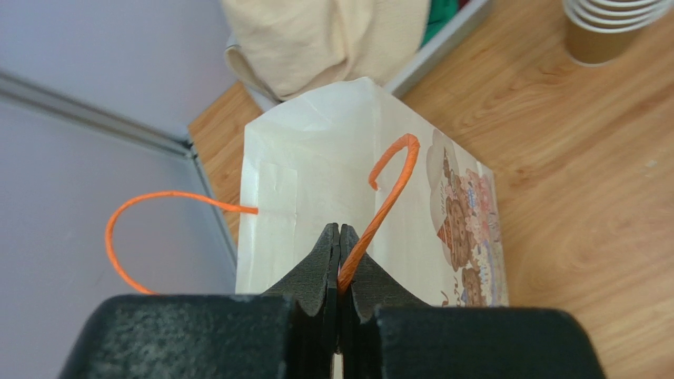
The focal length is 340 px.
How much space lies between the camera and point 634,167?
37.0 cm

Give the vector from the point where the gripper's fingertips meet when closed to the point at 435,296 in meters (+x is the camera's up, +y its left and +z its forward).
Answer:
(-0.042, -0.055, 0.049)

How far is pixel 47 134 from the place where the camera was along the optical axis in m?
0.472

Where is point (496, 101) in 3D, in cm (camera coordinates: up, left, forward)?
(11.9, -20.1, 44.2)

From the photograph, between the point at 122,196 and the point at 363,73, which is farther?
the point at 122,196

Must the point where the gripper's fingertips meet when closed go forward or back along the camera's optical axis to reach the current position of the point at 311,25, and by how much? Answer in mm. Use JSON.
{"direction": "forward", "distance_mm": 198}

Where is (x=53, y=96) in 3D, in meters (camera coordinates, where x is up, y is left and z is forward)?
(0.139, 0.416, 0.489)

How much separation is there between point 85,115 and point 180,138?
0.174 m

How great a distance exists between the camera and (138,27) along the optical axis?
47.7 cm

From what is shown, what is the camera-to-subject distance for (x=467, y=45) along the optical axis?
472 millimetres

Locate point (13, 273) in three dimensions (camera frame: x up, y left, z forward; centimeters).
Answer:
(-8.3, 33.6, 34.6)

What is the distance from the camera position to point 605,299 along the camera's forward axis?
14.19 inches

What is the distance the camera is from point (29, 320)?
335 millimetres

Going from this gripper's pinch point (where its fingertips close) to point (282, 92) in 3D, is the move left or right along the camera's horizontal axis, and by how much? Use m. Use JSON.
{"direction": "left", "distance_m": 0.071}

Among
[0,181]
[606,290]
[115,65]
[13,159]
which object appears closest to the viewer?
[606,290]

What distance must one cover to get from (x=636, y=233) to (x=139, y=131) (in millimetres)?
736

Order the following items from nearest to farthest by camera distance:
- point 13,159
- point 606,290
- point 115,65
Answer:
1. point 606,290
2. point 13,159
3. point 115,65

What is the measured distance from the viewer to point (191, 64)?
0.565 metres

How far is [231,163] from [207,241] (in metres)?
0.144

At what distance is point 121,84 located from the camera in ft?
1.752

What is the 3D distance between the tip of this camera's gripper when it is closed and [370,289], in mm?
70

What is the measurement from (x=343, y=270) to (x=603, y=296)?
399 millimetres

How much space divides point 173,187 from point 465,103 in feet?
1.668

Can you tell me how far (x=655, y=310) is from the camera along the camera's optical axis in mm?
343

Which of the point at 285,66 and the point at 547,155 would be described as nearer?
the point at 285,66

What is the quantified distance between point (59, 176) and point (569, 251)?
2.109 feet
